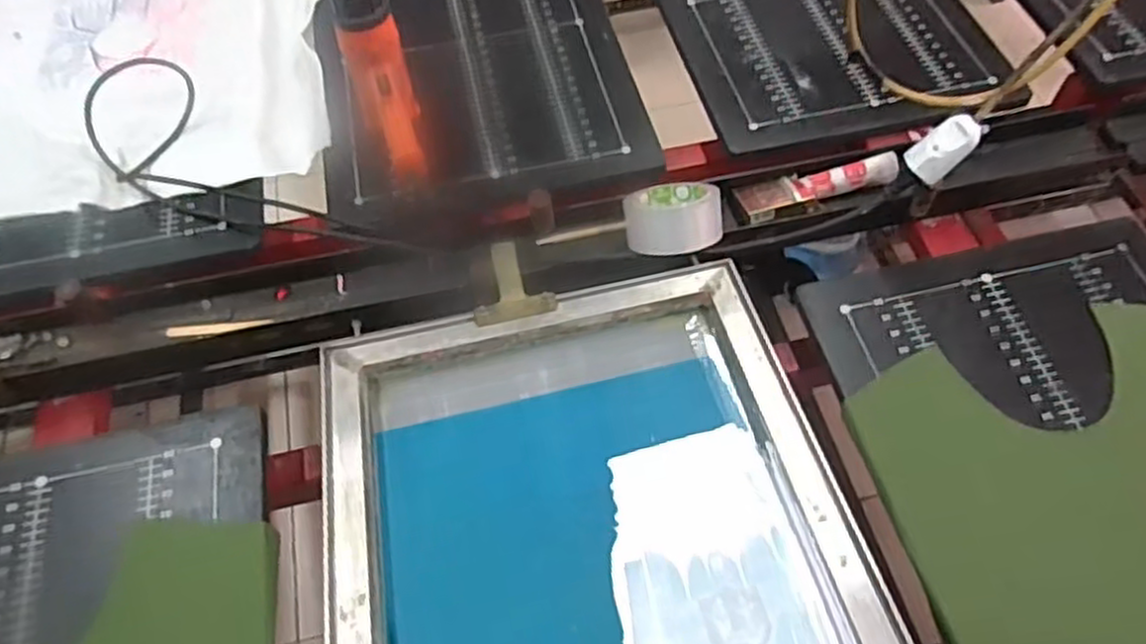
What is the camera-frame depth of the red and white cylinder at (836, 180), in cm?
84.9
